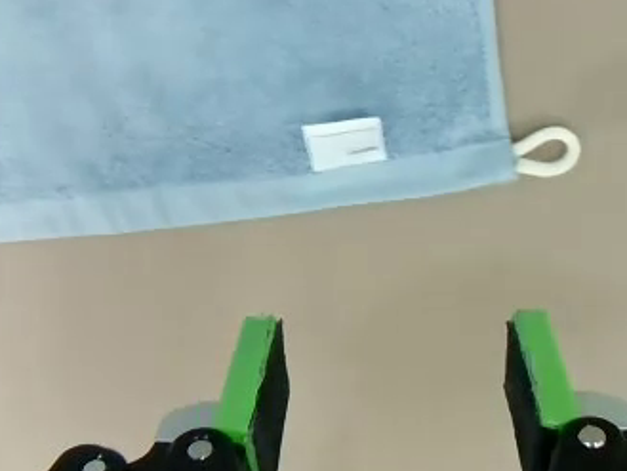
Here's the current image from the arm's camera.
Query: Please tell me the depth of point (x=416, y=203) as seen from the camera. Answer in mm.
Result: 307 mm, roughly.
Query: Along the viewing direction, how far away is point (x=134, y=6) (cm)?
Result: Looks like 28.3 cm.
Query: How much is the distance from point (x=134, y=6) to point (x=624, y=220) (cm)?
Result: They're about 24.5 cm apart.
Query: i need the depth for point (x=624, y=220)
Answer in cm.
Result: I'd estimate 30.4 cm.
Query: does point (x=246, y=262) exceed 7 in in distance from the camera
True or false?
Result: true
